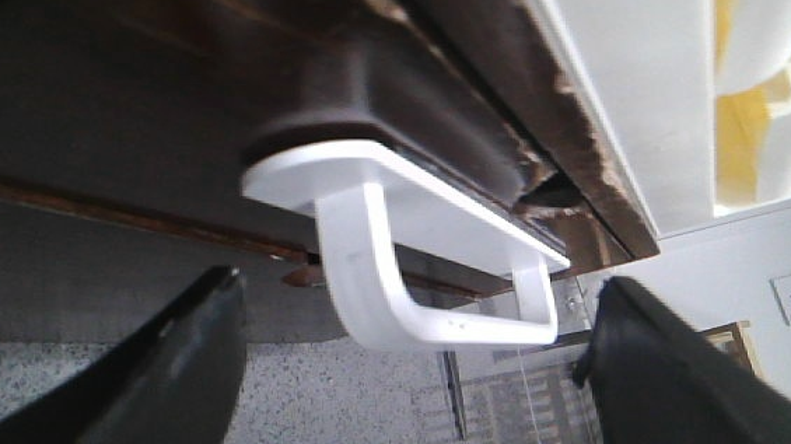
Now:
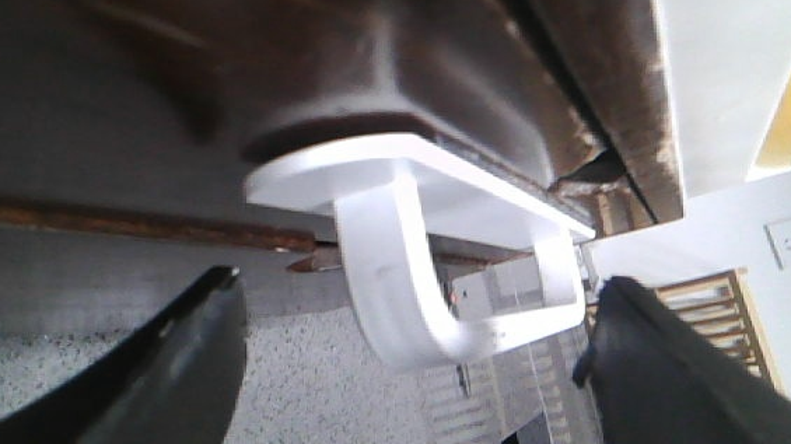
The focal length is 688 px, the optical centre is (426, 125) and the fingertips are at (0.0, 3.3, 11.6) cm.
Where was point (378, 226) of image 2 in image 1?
[350, 220]
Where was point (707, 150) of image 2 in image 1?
[662, 180]
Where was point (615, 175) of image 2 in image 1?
[575, 200]
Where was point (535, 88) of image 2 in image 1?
[472, 106]
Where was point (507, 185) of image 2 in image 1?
[468, 199]
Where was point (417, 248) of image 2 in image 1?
[381, 240]
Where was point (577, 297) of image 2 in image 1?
[552, 319]
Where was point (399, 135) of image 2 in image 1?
[364, 141]
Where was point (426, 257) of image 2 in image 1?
[389, 249]
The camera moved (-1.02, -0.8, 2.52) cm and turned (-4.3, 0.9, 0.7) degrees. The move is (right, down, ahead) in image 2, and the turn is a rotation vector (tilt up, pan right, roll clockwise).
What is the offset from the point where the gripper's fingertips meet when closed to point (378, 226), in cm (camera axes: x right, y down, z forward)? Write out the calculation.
Match in image 1: (350, 220)
Lens distortion: small
Corrected for the turn = (350, 220) rotated by (4.3, -0.9, -0.7) degrees = (340, 169)
Shift in y = 169 − 226 = -57 px
Pixels from centre = 169 − 125 = 44 px
Depth = (focal length × move down − pixels from centre × move ahead) ÷ shift = (688 × (-0.8) − 44 × 2.52) ÷ (-57) = (-550.4 − 110.88) ÷ (-57) = -661.28 ÷ (-57) = 11.6 cm
Right of the camera = (x − centre x) × depth ÷ focal length = (378 − 426) × 11.6 ÷ 688 = -0.8 cm
Down from the camera = (y − centre y) × depth ÷ focal length = (226 − 125) × 11.6 ÷ 688 = 1.7 cm
Offset = (right, down, depth) − fingertips = (-0.8, 1.7, 11.6) − (0.0, 3.3, 11.6) = (-0.8, -1.6, 0.0) cm
If I closed now, would that point be between the fingertips? maybe
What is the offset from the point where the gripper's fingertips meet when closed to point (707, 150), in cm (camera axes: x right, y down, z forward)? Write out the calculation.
Match in image 1: (662, 180)
Lens distortion: small
Corrected for the turn = (662, 180) rotated by (4.3, -0.9, -0.7) degrees = (650, 125)
Shift in x = 650 − 707 = -57 px
Pixels from centre = 650 − 426 = 224 px
Depth = (focal length × move right − pixels from centre × move ahead) ÷ shift = (688 × (-1.02) − 224 × 2.52) ÷ (-57) = (-701.76 − 564.48) ÷ (-57) = -1266.24 ÷ (-57) = 22.2 cm
Right of the camera = (x − centre x) × depth ÷ focal length = (707 − 426) × 22.2 ÷ 688 = 9.1 cm
Down from the camera = (y − centre y) × depth ÷ focal length = (150 − 125) × 22.2 ÷ 688 = 0.8 cm
Offset = (right, down, depth) − fingertips = (9.1, 0.8, 22.2) − (0.0, 3.3, 11.6) = (9.1, -2.5, 10.6) cm
If I closed now, would that point be between the fingertips? no
